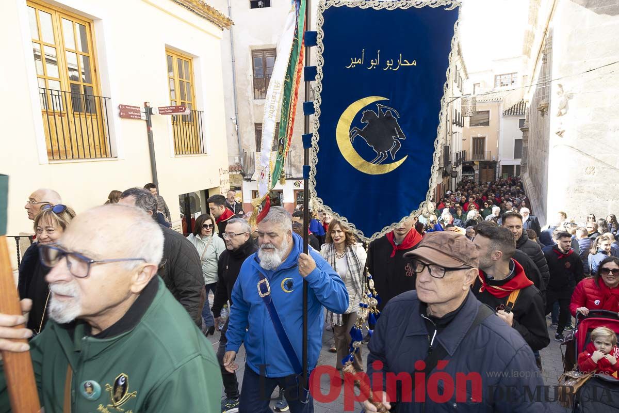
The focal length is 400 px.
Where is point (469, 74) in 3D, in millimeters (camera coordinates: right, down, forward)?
(21699, -17913, 54000)

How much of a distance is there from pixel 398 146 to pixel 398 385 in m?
1.76

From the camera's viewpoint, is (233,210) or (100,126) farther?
(233,210)

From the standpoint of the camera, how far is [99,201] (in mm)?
7742

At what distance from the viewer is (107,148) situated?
830 cm

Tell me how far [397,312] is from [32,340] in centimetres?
177

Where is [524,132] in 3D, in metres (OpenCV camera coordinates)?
(18.04, -6.16, 33.28)

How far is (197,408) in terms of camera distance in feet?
4.50

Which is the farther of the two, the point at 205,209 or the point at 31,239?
the point at 205,209

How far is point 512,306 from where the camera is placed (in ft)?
9.79

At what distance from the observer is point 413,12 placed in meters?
2.93

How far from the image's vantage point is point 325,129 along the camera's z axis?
308 centimetres

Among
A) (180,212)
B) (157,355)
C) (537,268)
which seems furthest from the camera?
(180,212)

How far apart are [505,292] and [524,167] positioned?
34296mm

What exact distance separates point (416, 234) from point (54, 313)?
130 inches

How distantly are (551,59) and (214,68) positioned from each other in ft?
36.4

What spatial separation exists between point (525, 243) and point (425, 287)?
3835 millimetres

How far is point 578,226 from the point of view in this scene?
8.27 metres

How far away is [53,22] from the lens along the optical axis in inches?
274

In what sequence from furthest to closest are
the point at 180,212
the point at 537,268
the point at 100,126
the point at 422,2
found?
1. the point at 180,212
2. the point at 100,126
3. the point at 537,268
4. the point at 422,2

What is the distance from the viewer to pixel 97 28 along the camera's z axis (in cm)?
781

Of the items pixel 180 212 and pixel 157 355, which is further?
pixel 180 212

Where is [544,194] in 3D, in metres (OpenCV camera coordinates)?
(8.50, -0.42, 14.34)
